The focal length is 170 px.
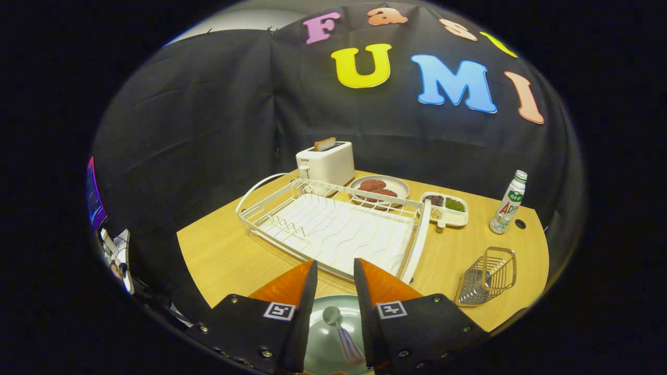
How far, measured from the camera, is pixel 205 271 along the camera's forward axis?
27.3 centimetres

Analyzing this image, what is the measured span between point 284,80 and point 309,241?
97.4 centimetres

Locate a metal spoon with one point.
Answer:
(338, 328)

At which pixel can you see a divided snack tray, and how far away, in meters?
(445,208), 0.437 meters

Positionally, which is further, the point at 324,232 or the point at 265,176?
the point at 265,176

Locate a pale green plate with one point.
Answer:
(325, 344)

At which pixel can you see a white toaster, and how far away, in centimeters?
(325, 161), 50.6 centimeters

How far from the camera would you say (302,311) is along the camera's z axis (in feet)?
0.223

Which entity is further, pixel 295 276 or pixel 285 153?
pixel 285 153

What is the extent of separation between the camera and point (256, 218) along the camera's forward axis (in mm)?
478

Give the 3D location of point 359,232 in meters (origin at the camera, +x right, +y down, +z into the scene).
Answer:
(0.050, 0.104, 0.395)

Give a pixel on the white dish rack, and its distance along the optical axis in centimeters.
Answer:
(333, 229), 41.2 centimeters

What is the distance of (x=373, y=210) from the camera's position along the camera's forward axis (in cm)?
47.4

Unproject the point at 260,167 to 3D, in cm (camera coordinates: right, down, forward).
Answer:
(-45.9, -18.3, 92.8)

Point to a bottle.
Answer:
[508, 203]

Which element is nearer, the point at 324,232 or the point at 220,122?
the point at 324,232

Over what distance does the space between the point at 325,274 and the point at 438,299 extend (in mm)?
269

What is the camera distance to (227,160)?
0.741 m

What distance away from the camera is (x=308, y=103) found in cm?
76.8

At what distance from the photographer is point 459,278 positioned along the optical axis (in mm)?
231

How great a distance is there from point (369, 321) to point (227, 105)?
992 millimetres

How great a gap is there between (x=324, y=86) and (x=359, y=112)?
248 mm

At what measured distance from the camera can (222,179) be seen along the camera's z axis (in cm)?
74.7
